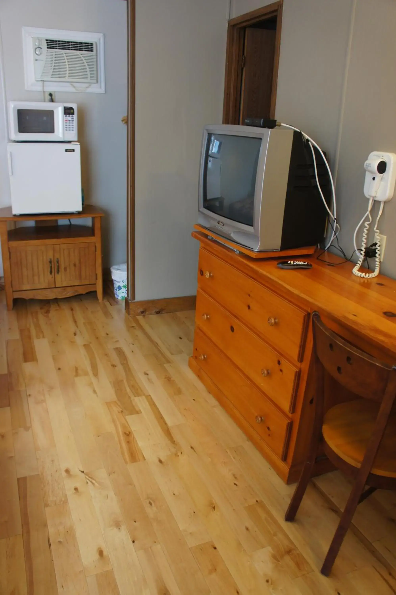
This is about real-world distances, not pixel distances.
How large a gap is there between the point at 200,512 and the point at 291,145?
155cm

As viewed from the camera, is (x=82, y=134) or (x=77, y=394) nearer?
(x=77, y=394)

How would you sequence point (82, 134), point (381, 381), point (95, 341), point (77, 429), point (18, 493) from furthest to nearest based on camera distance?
point (82, 134) > point (95, 341) > point (77, 429) > point (18, 493) > point (381, 381)

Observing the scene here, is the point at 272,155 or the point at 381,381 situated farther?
the point at 272,155

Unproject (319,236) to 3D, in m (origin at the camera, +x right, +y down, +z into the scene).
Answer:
(0.58, -0.29, 2.34)

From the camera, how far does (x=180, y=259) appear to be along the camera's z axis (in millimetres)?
3744

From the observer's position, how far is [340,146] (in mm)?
2318

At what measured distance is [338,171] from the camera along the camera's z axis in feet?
7.72

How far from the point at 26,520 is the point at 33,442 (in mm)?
477

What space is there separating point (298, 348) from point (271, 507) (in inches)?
26.2

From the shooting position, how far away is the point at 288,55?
261cm

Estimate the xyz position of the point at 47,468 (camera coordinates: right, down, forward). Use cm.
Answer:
(-66, 75, 213)

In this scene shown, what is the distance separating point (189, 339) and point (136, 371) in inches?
22.2

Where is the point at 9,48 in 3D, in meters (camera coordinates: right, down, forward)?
(-1.39, -1.83, 3.59)

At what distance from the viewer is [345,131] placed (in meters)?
2.28

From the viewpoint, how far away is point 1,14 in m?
3.51

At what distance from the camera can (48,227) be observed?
3.97m

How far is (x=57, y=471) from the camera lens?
2121mm

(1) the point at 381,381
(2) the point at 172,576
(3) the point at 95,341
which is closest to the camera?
(1) the point at 381,381

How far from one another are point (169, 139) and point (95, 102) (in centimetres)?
94

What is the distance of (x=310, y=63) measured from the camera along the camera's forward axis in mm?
2457

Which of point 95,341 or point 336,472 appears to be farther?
point 95,341

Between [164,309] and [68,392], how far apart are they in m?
1.25
